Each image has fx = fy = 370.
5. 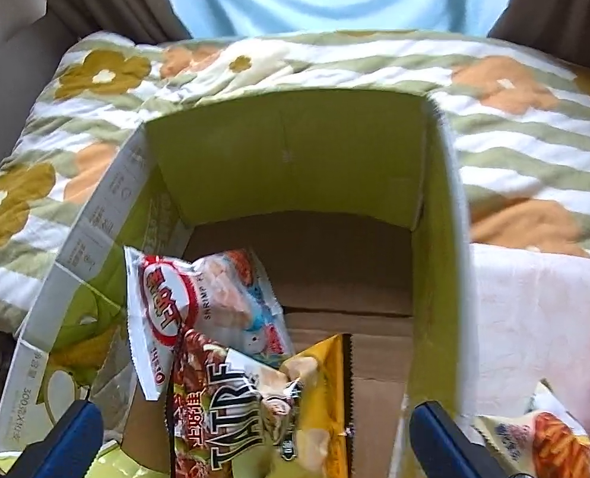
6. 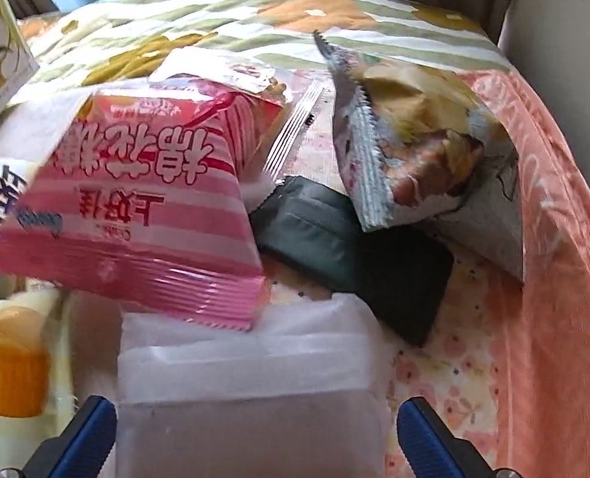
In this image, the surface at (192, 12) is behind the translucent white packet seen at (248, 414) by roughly 0.724 meters.
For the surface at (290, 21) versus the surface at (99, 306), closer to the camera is the surface at (99, 306).
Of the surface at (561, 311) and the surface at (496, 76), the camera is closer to the surface at (561, 311).
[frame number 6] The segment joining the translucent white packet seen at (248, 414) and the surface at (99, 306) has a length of 0.088 meters.
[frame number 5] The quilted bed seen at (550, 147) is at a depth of 0.615 meters.
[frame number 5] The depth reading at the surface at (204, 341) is 0.208 meters.
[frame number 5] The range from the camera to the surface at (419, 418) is 0.095 meters.
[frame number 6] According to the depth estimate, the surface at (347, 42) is 0.685 meters from the camera.
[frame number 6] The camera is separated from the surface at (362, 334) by 0.113 meters.
